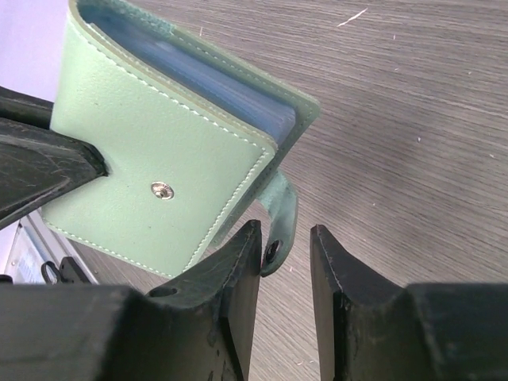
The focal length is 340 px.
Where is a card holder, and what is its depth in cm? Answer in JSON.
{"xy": [192, 122], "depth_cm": 10.6}
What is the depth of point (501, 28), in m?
0.205
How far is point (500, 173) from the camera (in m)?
0.198
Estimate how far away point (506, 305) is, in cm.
3.3
